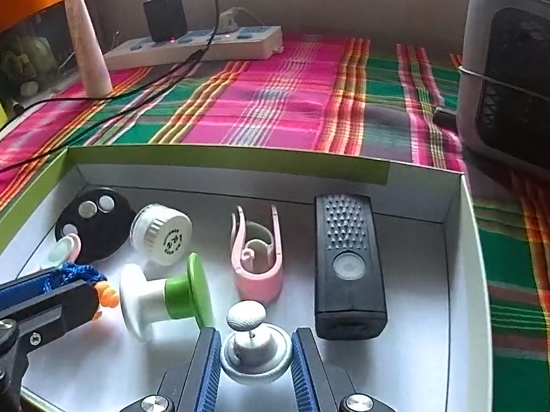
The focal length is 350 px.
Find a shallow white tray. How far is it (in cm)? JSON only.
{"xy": [470, 268], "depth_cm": 11.6}
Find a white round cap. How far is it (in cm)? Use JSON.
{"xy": [162, 232], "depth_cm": 15.3}
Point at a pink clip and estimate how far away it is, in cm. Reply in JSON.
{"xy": [257, 263], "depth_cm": 15.0}
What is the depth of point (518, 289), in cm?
13.5
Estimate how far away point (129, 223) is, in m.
0.180
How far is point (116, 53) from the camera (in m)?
0.409
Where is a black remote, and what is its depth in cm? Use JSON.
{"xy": [347, 263], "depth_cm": 13.1}
